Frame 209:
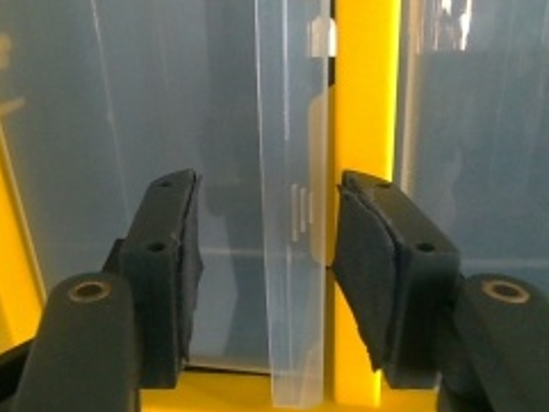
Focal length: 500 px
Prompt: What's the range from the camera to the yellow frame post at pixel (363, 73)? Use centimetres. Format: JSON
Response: {"answer_cm": 9.8}

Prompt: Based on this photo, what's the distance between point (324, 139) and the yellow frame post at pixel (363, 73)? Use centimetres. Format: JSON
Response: {"answer_cm": 1.5}

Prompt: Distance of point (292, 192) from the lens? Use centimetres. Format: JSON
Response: {"answer_cm": 9.7}

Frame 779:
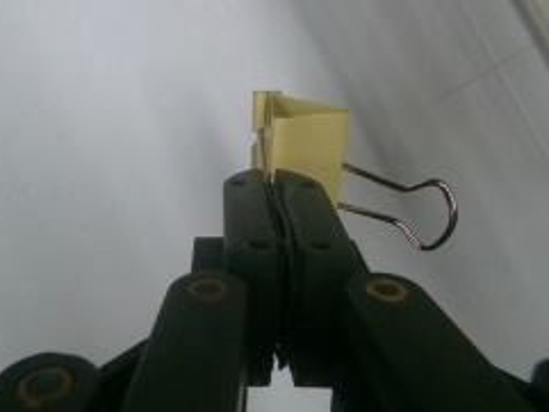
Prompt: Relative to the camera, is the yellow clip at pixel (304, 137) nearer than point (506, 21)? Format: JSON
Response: {"answer": true}

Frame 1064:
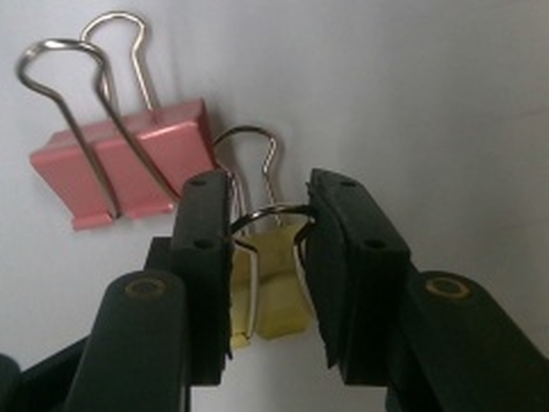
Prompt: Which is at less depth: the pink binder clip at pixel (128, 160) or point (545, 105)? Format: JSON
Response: {"answer": "pink binder clip at pixel (128, 160)"}

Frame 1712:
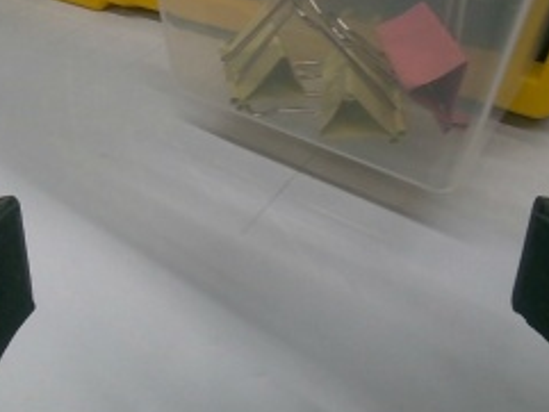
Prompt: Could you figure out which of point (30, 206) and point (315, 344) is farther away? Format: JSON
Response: {"answer": "point (30, 206)"}

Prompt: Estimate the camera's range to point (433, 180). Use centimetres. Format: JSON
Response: {"answer_cm": 16.6}

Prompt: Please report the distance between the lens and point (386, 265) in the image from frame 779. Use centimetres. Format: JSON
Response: {"answer_cm": 18.8}

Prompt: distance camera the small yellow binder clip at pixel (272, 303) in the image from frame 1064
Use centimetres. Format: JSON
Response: {"answer_cm": 11.4}

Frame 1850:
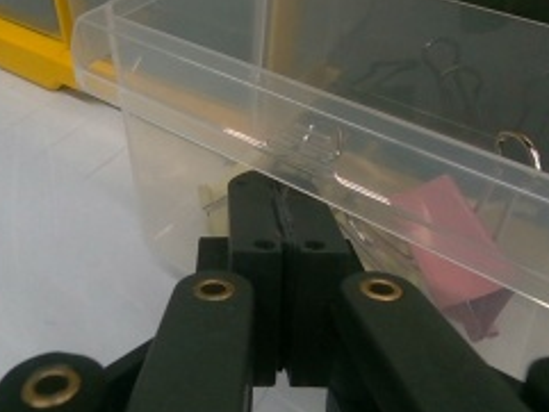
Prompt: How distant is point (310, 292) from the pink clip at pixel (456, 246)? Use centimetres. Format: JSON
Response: {"answer_cm": 2.5}

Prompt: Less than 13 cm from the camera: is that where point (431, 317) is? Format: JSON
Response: {"answer": true}

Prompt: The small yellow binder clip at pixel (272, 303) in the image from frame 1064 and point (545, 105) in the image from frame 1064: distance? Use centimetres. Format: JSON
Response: {"answer_cm": 9.4}

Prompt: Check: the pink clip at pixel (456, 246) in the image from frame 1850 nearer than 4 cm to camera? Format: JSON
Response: {"answer": false}

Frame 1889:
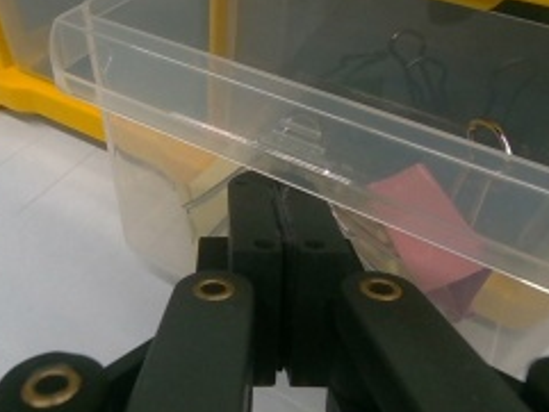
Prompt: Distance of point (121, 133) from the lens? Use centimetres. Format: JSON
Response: {"answer_cm": 12.6}

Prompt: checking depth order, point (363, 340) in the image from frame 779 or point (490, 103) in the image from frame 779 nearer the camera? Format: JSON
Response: {"answer": "point (363, 340) in the image from frame 779"}

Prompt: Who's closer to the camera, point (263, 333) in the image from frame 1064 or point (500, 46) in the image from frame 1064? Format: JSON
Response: {"answer": "point (263, 333) in the image from frame 1064"}

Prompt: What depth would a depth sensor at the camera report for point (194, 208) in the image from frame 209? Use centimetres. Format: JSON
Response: {"answer_cm": 9.6}

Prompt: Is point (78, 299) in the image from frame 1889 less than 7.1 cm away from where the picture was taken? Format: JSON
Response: {"answer": false}

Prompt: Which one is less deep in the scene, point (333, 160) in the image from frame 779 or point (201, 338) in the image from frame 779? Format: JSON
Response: {"answer": "point (201, 338) in the image from frame 779"}

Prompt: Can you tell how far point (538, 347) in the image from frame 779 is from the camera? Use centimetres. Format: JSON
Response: {"answer_cm": 18.8}

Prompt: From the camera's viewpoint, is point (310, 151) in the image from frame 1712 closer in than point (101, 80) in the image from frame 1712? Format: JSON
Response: {"answer": true}

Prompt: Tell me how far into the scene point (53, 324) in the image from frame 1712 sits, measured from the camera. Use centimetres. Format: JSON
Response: {"answer_cm": 14.8}

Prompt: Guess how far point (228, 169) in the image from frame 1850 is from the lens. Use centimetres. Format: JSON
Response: {"answer_cm": 11.7}

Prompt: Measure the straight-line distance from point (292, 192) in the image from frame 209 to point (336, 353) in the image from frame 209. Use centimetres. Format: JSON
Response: {"answer_cm": 5.1}

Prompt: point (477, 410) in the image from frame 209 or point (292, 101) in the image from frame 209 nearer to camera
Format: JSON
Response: {"answer": "point (477, 410) in the image from frame 209"}

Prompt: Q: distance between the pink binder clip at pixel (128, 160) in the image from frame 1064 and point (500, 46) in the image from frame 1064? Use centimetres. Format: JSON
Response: {"answer_cm": 10.3}

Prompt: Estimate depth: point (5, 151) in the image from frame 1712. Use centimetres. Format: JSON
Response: {"answer_cm": 20.9}

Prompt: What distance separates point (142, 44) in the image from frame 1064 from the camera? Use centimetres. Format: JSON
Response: {"answer_cm": 13.1}

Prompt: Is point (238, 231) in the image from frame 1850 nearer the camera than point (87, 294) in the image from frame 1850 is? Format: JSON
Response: {"answer": true}

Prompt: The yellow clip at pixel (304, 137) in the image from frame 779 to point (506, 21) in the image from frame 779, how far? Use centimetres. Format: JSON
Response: {"answer_cm": 11.2}

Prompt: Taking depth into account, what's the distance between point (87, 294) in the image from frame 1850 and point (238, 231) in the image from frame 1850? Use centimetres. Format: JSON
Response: {"answer_cm": 11.4}

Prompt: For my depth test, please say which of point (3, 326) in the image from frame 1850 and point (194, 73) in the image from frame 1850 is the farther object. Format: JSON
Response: {"answer": "point (3, 326) in the image from frame 1850"}

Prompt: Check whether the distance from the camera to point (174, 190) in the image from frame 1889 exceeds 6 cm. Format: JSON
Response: {"answer": true}

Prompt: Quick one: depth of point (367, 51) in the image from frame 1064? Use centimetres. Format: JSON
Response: {"answer_cm": 13.6}

